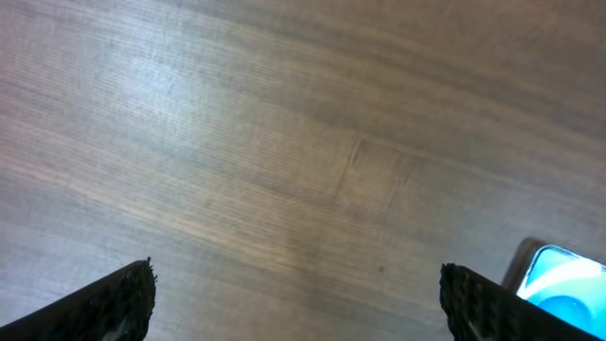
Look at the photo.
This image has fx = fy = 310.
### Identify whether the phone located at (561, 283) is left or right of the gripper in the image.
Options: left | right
right

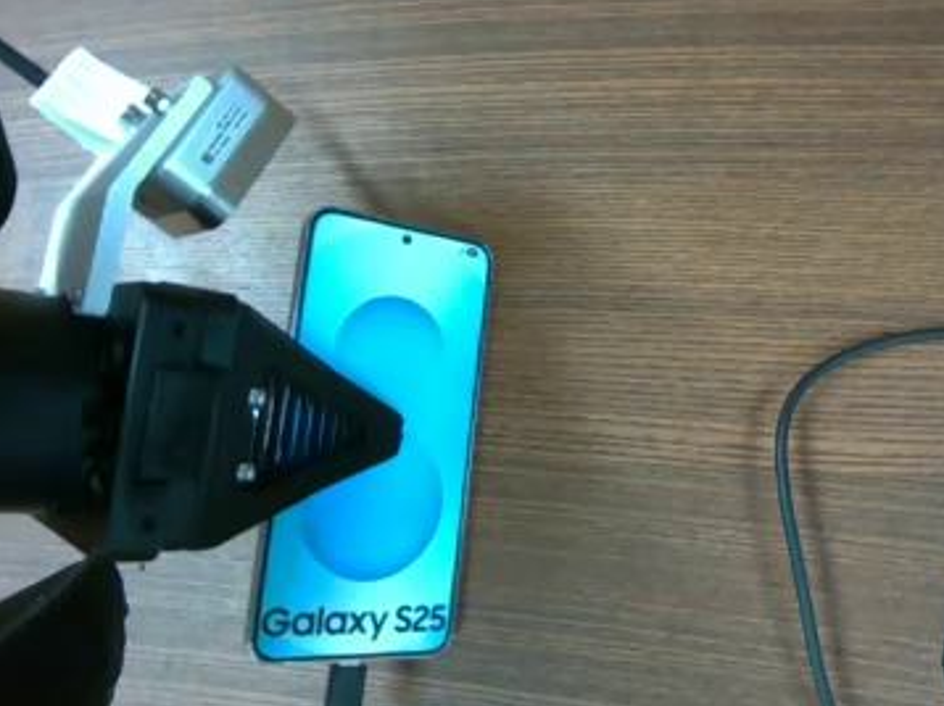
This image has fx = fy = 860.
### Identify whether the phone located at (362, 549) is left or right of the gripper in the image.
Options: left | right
left

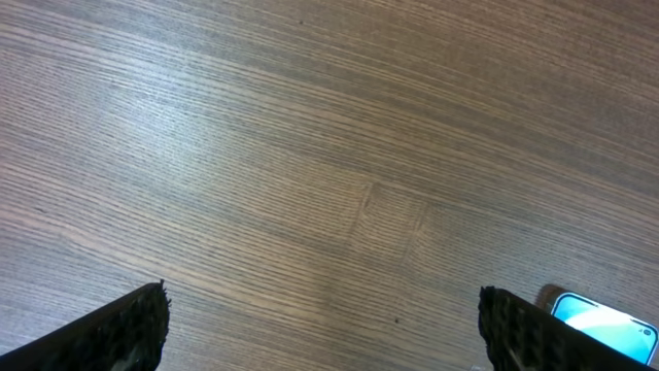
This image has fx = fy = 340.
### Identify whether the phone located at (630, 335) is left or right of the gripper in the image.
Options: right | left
right

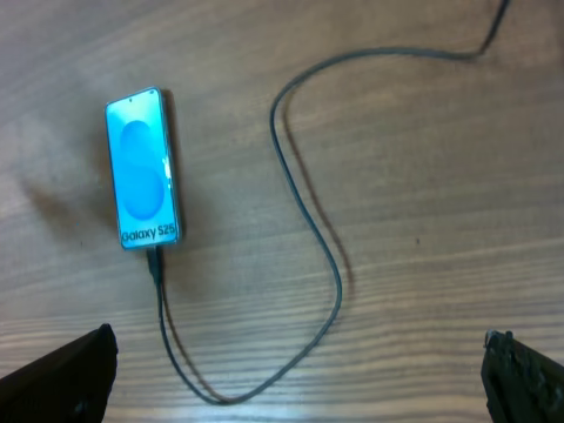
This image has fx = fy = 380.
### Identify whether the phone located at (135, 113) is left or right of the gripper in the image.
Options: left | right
left

